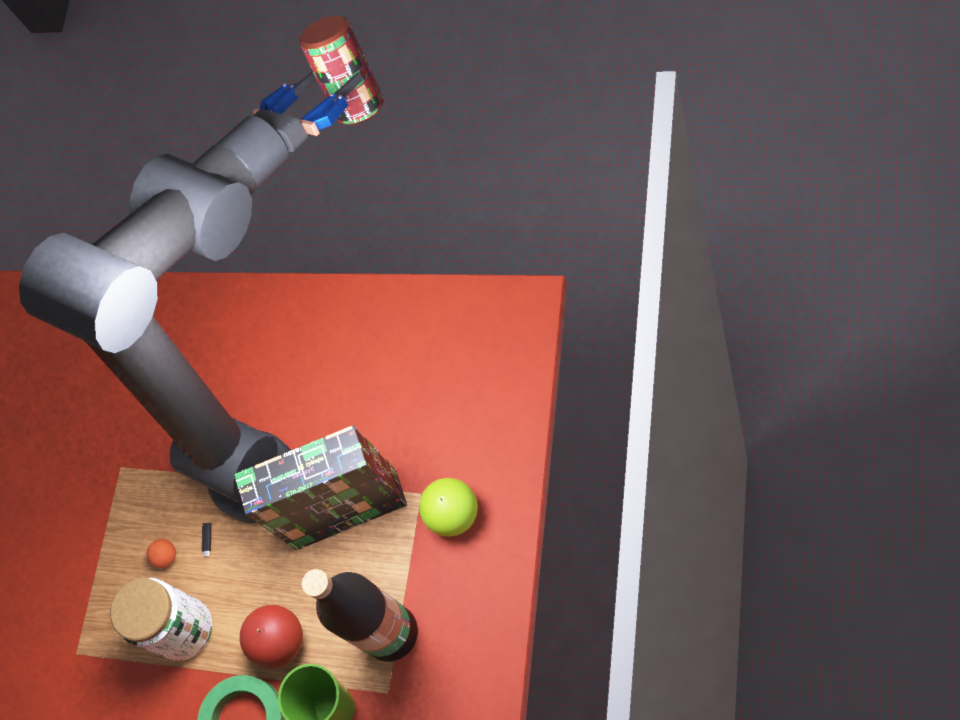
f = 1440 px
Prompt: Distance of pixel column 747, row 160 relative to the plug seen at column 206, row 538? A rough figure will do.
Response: about 1.5 metres

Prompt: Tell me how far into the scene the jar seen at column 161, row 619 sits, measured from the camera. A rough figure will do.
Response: about 1.8 metres

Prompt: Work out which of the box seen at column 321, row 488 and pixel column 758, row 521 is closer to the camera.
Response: the box seen at column 321, row 488

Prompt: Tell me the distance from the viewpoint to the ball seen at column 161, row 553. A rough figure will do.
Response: about 2.0 metres

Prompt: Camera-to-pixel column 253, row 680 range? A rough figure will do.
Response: about 1.9 metres

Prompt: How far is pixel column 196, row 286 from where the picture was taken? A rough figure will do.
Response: about 2.1 metres

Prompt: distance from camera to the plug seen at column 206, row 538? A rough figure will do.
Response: about 2.0 metres

